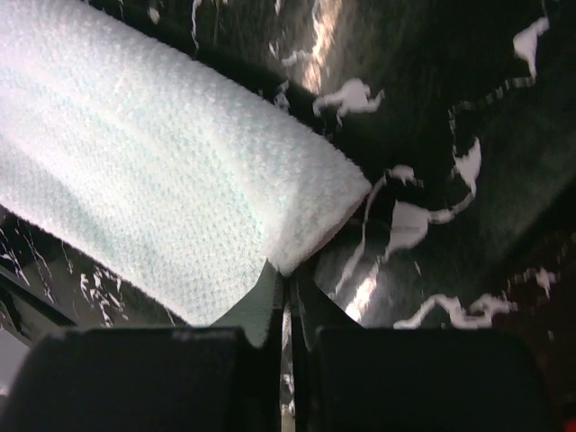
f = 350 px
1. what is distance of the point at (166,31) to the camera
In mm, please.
I'd estimate 132 mm.
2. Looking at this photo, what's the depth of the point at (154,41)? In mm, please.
It's roughly 133 mm from the lens.
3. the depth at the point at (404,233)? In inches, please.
I'd estimate 5.0 in.
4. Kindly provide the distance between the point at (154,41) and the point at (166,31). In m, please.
My estimate is 0.006 m.
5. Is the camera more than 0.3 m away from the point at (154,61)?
no
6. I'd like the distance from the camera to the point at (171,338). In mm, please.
I'd say 34 mm.
